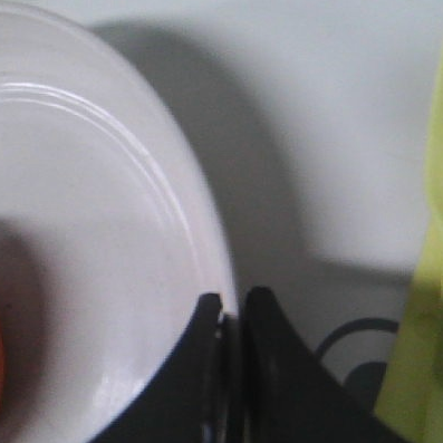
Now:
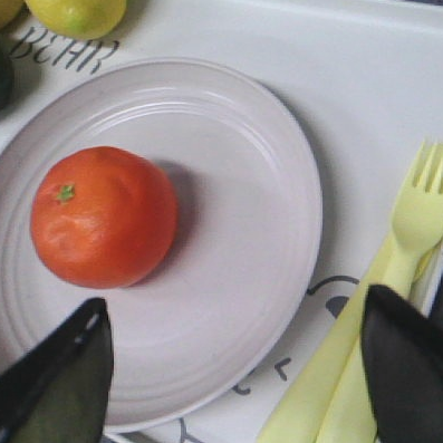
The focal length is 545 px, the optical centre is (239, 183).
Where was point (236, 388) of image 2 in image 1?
out of view
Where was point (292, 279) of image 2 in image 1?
hidden
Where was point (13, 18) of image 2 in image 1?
out of view
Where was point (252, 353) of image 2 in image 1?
out of view
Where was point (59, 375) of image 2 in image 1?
on the gripper
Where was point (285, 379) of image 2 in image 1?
out of view
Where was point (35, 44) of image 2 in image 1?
out of view
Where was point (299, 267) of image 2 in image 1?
hidden
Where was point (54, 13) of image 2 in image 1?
out of view
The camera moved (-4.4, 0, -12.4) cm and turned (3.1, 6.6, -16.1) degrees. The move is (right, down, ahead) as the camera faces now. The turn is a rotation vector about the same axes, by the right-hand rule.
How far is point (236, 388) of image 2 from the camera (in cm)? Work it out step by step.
Match in image 1: out of view, so can't triangulate
Estimated depth ≈ 24.1 cm
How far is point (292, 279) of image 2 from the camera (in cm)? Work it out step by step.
Match in image 1: hidden, so can't triangulate
Estimated depth ≈ 25.3 cm
